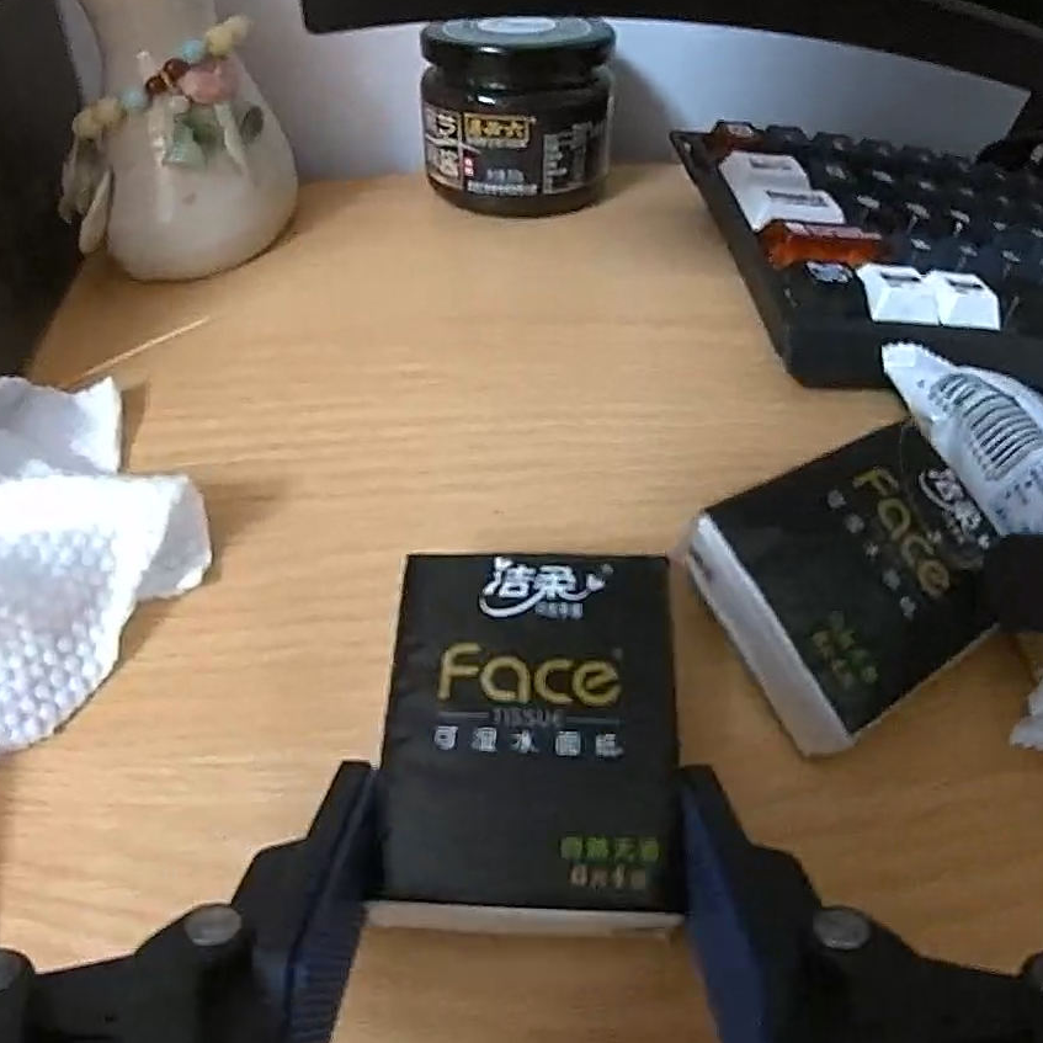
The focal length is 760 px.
Tell me how far into the scene the bare desk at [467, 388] sits, measured from the camera.
1: 404mm
2: 868mm
3: 188mm

3

narrower than 97mm, the tissue pack?
1: No
2: Yes

2

So how far away from us is the tissue pack in this picture?
1: 59mm
2: 118mm

2

